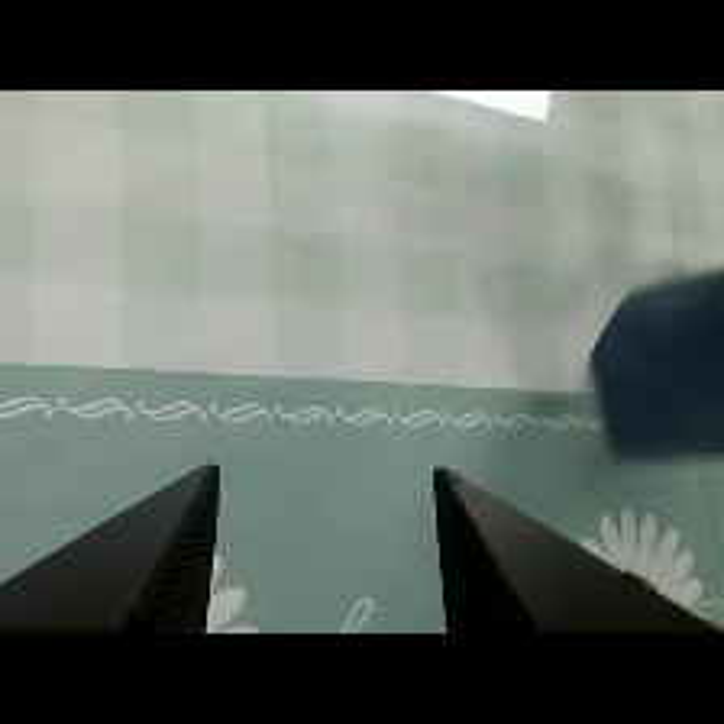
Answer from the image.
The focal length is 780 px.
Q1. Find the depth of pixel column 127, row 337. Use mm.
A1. 356 millimeters

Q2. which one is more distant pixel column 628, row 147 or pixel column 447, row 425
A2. pixel column 628, row 147

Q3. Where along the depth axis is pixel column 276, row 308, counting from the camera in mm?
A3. 395 millimeters

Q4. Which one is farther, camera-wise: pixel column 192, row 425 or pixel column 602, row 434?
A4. pixel column 602, row 434

